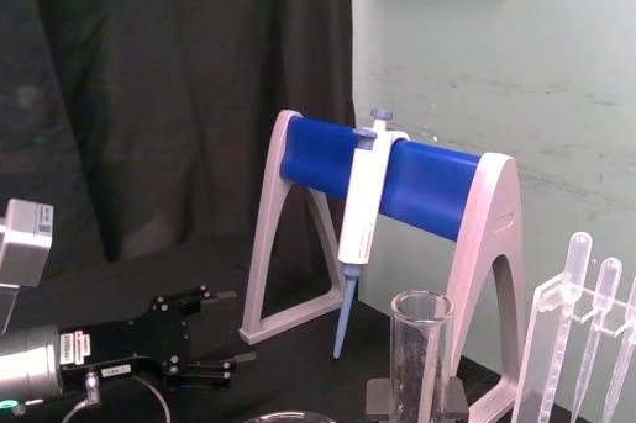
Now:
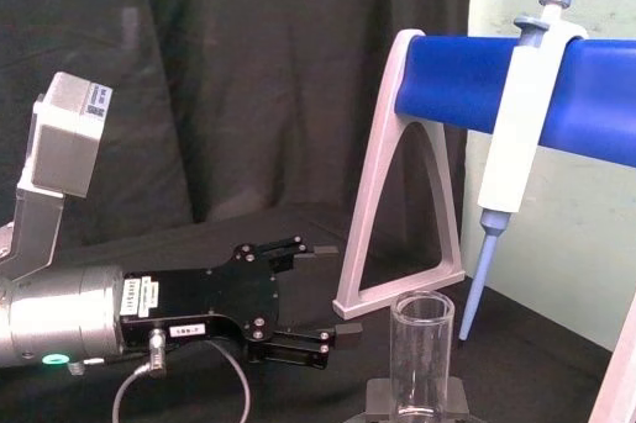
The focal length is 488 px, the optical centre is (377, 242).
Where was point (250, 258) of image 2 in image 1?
[164, 307]
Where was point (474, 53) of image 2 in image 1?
[336, 139]
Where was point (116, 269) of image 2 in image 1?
[53, 328]
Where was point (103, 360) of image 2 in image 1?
[42, 400]
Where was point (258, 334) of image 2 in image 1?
[174, 369]
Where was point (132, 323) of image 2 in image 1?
[71, 370]
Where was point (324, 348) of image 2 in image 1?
[226, 374]
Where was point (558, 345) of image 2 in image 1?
hidden
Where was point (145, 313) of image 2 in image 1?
[80, 361]
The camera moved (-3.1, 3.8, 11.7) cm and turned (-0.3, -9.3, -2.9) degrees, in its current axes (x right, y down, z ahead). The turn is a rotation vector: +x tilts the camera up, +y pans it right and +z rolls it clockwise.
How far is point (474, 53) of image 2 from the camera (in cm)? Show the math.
Same point in image 1: (336, 139)
Lens distortion: small
Without the rotation = (336, 139) rotated by (0.3, 9.3, 2.9) degrees = (421, 136)
Parallax in y = 136 - 53 = 83 px
Pixels from centre = 136 - 242 = -106 px
Depth = (focal length * move down - pixels from centre * move ahead) / parallax = (488 * 3.8 - (-106) * 11.7) / 83 = (1854.4 - (-1240.2)) / 83 = 3094.6 / 83 = 37.3 cm
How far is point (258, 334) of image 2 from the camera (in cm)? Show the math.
Same point in image 1: (174, 369)
Lens distortion: small
Without the rotation = (174, 369) rotated by (0.3, 9.3, 2.9) degrees = (256, 352)
Parallax in y = 352 - 334 = 18 px
Pixels from centre = 352 - 242 = 110 px
Depth = (focal length * move down - pixels from centre * move ahead) / parallax = (488 * 3.8 - 110 * 11.7) / 18 = (1854.4 - 1287) / 18 = 567.4 / 18 = 31.5 cm
